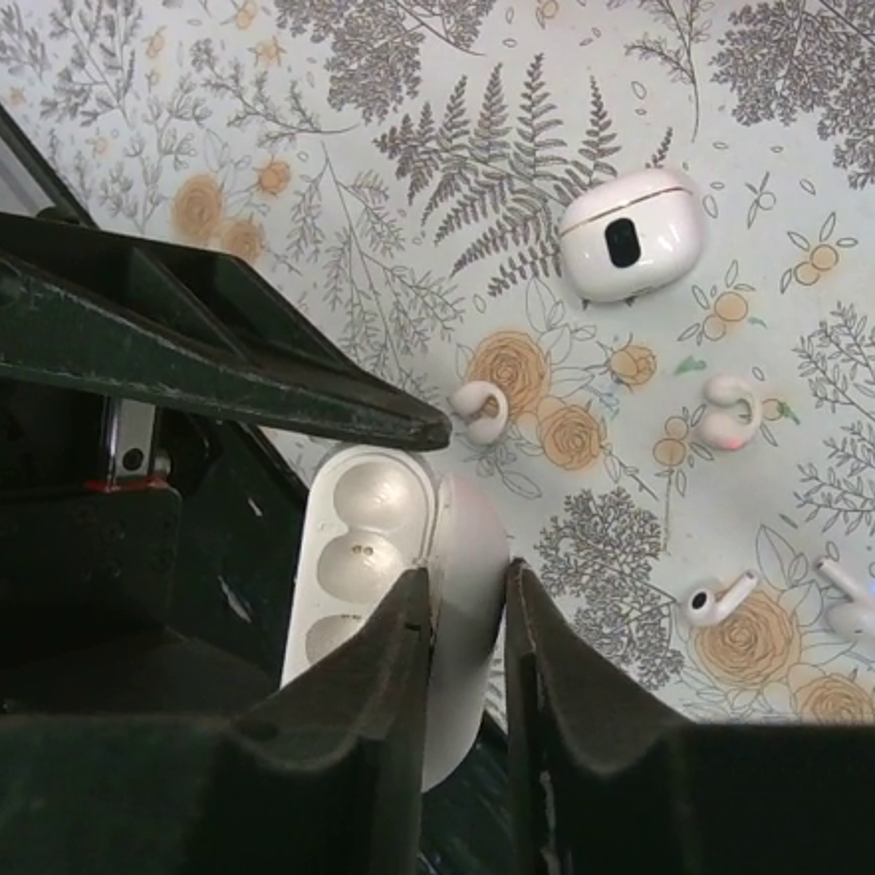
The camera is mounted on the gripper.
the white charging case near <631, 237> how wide around 55 millimeters
